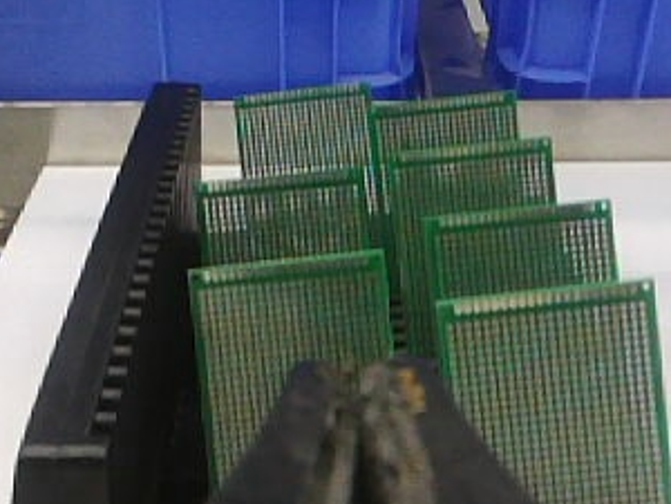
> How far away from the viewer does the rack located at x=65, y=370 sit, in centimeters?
The camera is 27.6 cm from the rack located at x=65, y=370.
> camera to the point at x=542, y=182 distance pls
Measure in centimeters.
The point at x=542, y=182 sits about 39.8 cm away.
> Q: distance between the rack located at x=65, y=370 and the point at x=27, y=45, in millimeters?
roughly 350 mm
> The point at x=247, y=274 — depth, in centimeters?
33.3 cm from the camera.
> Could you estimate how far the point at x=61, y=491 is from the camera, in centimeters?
The camera is 24.0 cm from the point at x=61, y=491.
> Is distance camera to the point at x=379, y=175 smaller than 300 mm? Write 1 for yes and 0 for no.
0
